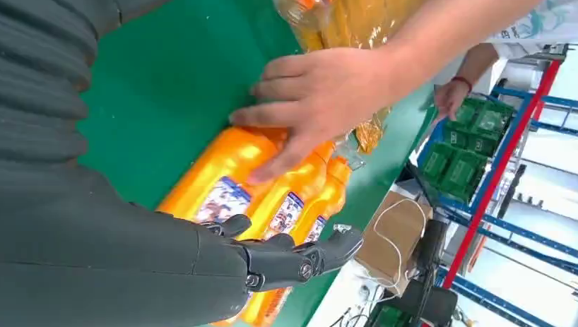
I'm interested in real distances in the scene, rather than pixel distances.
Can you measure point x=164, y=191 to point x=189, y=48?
14.3 cm.

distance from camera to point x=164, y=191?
31.3 cm.

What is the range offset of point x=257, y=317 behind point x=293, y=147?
12.0 cm.

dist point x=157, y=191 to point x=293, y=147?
14.3 cm.

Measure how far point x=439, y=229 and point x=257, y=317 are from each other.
51.1 cm.

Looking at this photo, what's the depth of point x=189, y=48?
28.1 cm.

